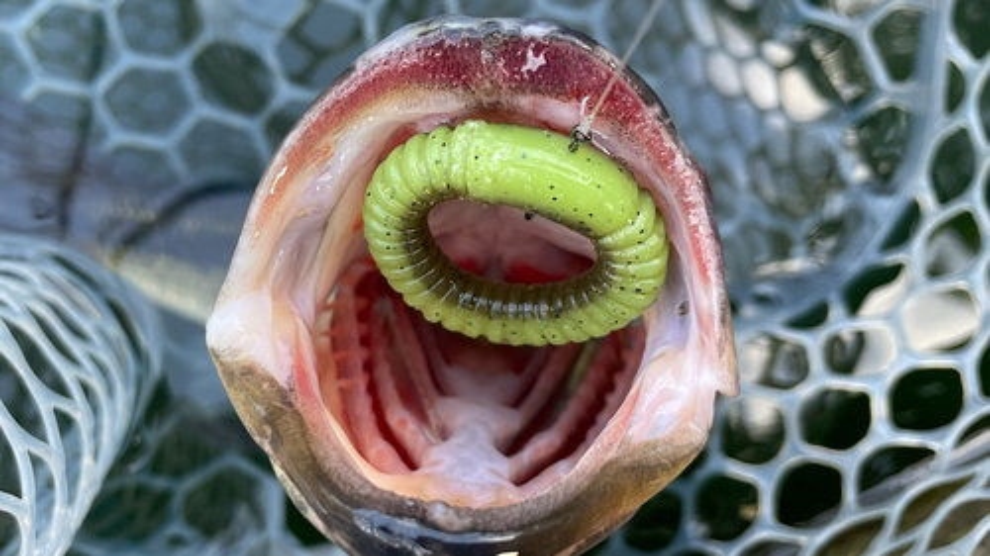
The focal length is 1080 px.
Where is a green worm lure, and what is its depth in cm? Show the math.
Position in the image: (535, 192)
Endpoints: (369, 196), (666, 272)
Size in the image = √((666 - 369)² + (272 - 196)²) = 307 px
Physical size ≈ 4.8 cm
Depth = focal length × physical size / size in the image = 1080 × 4.8 / 307 = 16.9 cm
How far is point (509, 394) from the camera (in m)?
0.22
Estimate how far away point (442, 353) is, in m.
0.23
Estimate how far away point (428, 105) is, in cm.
16.6
